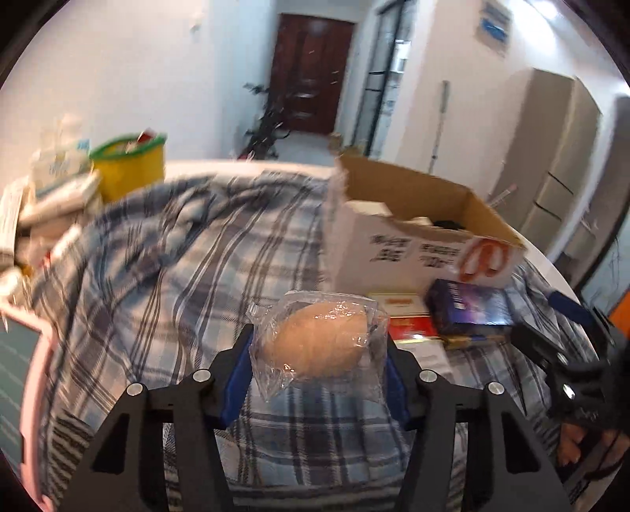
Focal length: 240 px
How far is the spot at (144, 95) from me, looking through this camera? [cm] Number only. 54.9
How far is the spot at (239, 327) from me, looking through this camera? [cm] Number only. 18.2
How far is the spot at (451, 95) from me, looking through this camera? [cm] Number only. 107.0
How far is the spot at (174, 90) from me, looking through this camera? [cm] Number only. 73.7
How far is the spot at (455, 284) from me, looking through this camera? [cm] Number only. 20.2
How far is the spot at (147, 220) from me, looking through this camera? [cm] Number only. 22.9
